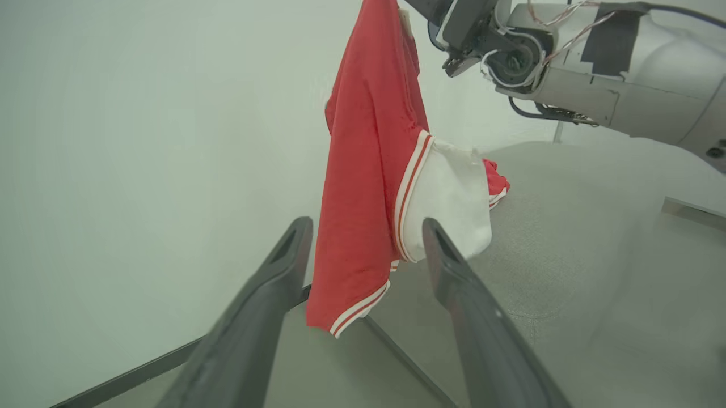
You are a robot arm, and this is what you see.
> Check whether the distance from the camera to point (129, 183) is below 800 mm.
a. Yes b. No
a
> Compared with point (111, 312), is point (83, 92) farther from the camera?
a. Yes b. No
b
> At what distance from the camera does point (75, 194) appear?
a. 437 mm b. 845 mm
a
> Which is farther from the spot the photo was taken from, point (559, 311) or point (71, 364)?
a. point (71, 364) b. point (559, 311)
a
> please estimate depth for point (220, 24)
a. 476 mm b. 827 mm c. 1436 mm
a
